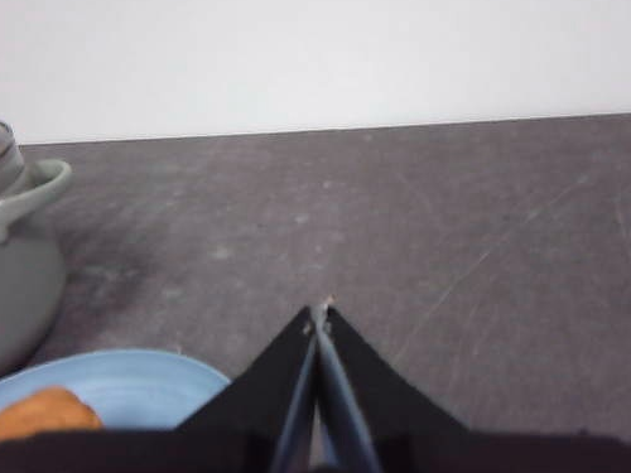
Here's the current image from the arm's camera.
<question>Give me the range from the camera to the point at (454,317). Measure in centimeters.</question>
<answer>38.5 cm or so.</answer>
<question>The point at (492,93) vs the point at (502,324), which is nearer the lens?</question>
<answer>Going with the point at (502,324).</answer>
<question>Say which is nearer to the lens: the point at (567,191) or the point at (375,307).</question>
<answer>Looks like the point at (375,307).</answer>
